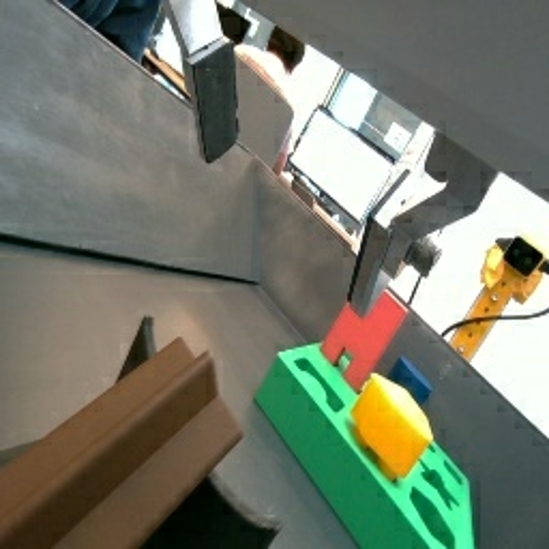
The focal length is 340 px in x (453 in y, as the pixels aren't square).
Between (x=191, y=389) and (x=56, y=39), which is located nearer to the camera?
(x=191, y=389)

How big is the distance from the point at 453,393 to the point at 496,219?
2136 mm

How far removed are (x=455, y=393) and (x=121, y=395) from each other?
1.654 feet

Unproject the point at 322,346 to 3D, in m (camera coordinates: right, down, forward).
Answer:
(0.073, 0.073, 0.451)

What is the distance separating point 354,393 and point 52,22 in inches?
18.36

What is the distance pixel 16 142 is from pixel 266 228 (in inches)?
17.20

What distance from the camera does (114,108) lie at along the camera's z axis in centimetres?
40.8

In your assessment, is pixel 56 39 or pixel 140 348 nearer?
pixel 140 348

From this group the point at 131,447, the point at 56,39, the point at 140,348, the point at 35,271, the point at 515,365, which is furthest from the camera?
the point at 515,365

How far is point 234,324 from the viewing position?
472mm

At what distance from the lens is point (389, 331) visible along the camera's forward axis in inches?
16.09

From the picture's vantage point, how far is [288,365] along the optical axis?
0.36 meters

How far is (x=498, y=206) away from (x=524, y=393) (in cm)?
91.4

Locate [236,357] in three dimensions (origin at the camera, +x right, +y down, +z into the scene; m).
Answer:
(-0.039, 0.077, 0.414)

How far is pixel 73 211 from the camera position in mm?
344

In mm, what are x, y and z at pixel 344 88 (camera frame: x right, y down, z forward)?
(879, -1610, 3856)

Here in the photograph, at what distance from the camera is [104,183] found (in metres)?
0.38

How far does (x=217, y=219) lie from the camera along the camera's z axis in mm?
564

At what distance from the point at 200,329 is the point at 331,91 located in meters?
3.90

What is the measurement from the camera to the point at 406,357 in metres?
0.54

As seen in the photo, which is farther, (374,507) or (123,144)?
(123,144)

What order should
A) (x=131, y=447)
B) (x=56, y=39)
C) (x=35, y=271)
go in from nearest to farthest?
(x=131, y=447)
(x=35, y=271)
(x=56, y=39)

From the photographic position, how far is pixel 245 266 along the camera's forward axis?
62.2 cm
